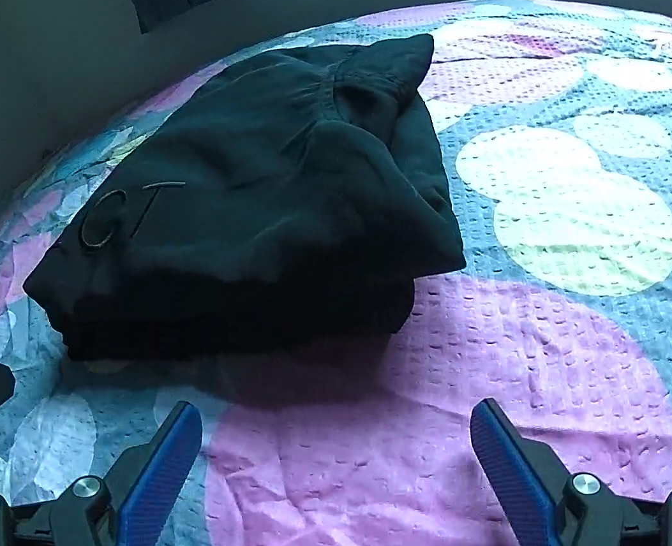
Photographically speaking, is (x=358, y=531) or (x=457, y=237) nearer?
(x=358, y=531)

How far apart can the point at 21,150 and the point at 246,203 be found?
1.28m

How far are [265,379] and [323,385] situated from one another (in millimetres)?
31

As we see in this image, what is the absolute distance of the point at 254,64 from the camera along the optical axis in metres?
0.33

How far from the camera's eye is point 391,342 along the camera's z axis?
17.9 cm

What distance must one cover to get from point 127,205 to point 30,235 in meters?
0.33

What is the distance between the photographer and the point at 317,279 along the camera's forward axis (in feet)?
0.51

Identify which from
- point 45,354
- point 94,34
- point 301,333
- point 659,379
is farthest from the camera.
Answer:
point 94,34

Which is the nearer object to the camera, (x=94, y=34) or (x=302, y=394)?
(x=302, y=394)

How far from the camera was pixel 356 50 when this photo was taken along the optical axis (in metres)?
0.29

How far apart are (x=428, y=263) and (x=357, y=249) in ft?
0.09

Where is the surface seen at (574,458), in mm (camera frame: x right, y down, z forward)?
(89, 67, 114)

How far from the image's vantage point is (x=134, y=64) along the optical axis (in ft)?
2.88

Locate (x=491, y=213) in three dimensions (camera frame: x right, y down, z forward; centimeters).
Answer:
(9.2, -3.6, 22.0)

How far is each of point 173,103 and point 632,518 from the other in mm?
669

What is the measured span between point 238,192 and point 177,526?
0.561 ft

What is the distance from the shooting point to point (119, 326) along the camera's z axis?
203 mm

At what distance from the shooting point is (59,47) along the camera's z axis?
849 millimetres

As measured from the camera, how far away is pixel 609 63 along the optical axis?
0.29 metres

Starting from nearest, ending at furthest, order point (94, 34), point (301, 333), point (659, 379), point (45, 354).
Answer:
1. point (659, 379)
2. point (301, 333)
3. point (45, 354)
4. point (94, 34)

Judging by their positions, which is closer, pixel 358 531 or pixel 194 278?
pixel 358 531

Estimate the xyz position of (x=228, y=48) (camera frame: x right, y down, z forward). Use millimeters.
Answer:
(-258, -547, 816)

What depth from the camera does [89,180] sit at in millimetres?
453
